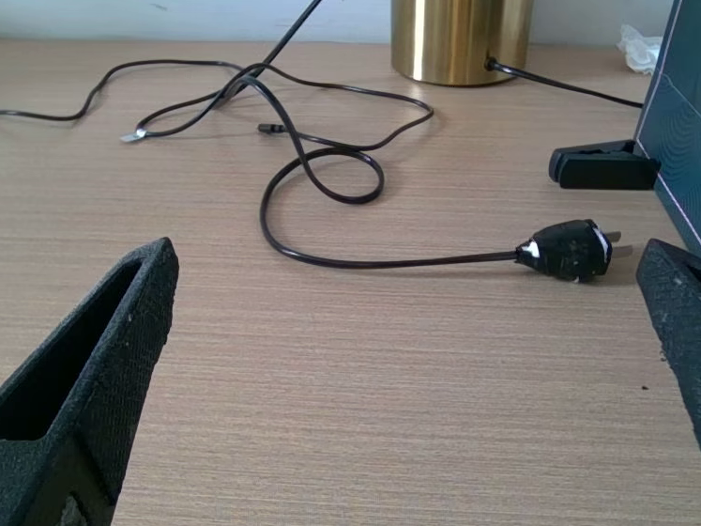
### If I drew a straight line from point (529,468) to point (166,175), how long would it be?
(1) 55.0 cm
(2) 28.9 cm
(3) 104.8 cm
(2) 28.9 cm

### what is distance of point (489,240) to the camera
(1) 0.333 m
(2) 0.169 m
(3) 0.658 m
(1) 0.333 m

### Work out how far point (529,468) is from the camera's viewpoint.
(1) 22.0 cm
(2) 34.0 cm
(1) 22.0 cm

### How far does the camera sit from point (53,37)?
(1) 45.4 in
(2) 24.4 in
(2) 24.4 in

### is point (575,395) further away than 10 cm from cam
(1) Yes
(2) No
(1) Yes

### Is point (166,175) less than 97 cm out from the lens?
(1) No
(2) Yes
(2) Yes

